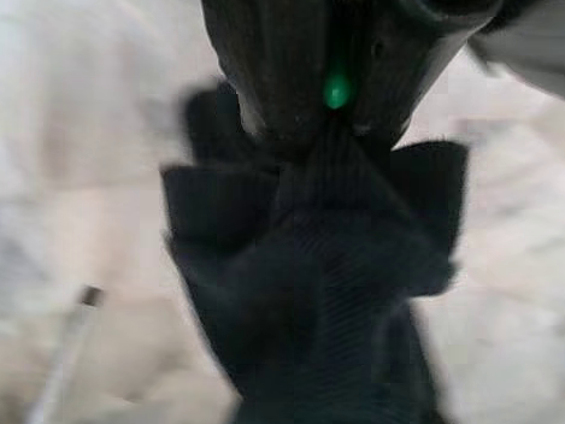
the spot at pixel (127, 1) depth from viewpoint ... 63 cm
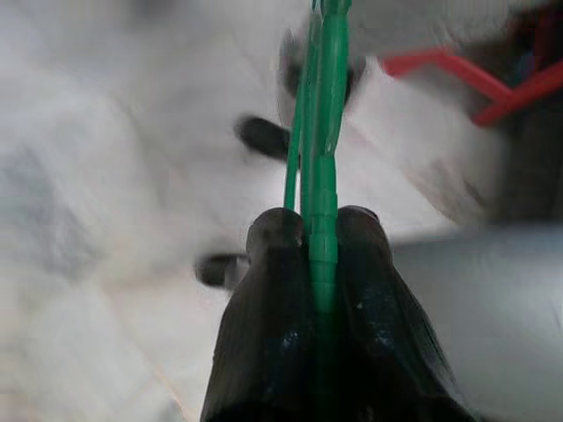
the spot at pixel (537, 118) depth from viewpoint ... 95 cm
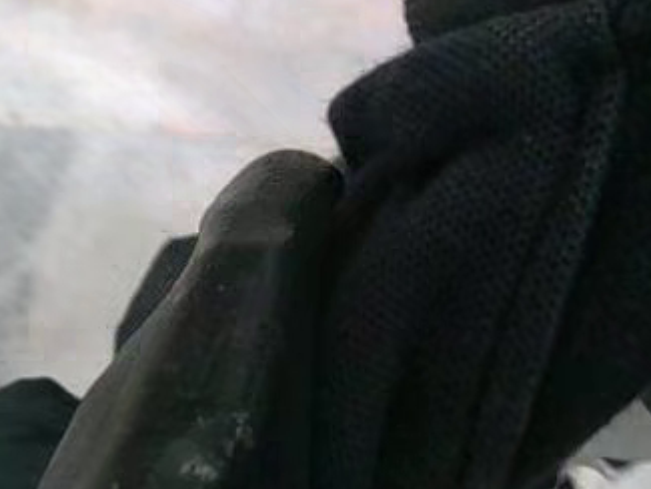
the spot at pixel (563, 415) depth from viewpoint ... 7 cm
